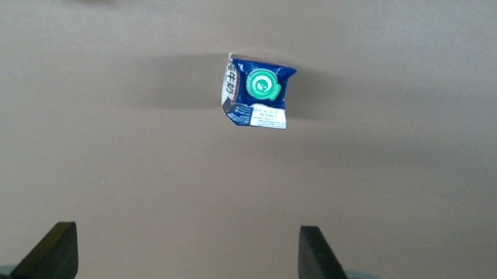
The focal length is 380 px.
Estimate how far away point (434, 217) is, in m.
0.63
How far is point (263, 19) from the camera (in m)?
0.59
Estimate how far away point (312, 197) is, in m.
0.63
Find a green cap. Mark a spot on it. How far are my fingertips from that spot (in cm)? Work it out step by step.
Where the fingertips would meet: pixel (188, 246), depth ≈ 16.4 cm
Green cap: pixel (262, 82), depth ≈ 45.3 cm
Forward = object depth - fingertip depth = 45.3 - 16.4 = 28.9 cm
Right of the fingertips ≈ 7.0 cm
Down from the fingertips ≈ -8.8 cm
Distance = √(forward² + right² + down²) = √(28.9² + 7.0² + (-8.8)²) = 31.0 cm
